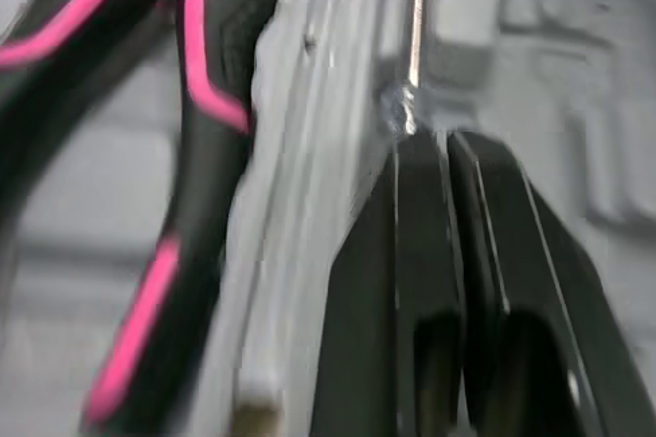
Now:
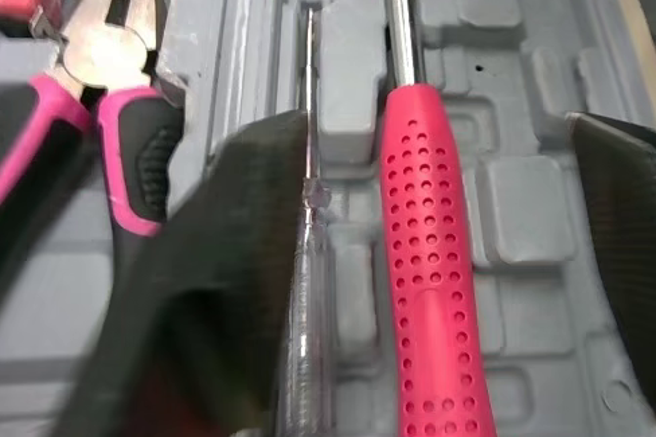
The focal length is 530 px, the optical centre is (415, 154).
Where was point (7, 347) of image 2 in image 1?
[44, 224]
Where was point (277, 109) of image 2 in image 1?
[388, 2]
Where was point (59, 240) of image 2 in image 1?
[113, 115]
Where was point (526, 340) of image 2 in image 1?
[643, 312]
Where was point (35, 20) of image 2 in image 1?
out of view
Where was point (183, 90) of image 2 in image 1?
out of view
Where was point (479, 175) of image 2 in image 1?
[609, 114]
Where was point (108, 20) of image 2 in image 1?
out of view
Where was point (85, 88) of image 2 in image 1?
out of view
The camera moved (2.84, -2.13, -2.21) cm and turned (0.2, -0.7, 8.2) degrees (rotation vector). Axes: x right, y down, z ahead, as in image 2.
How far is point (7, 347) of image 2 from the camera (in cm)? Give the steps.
In image 1: (44, 224)
Lens distortion: too large to triangulate
Depth ≈ 12.3 cm
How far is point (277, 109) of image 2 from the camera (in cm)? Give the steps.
In image 1: (388, 2)
Lens distortion: small
With the camera's turn undone = (388, 2) rotated by (-0.2, 0.7, -8.2) degrees = (373, 9)
Shift in y = 9 - 109 = -100 px
Pixels from centre = 9 - 154 = -145 px
Depth = (focal length × move down - pixels from centre × move ahead) / shift = (530 × (-2.13) - (-145) × (-2.21)) / (-100) = (-1128.9 - 320.45) / (-100) = -1449.35 / (-100) = 14.5 cm
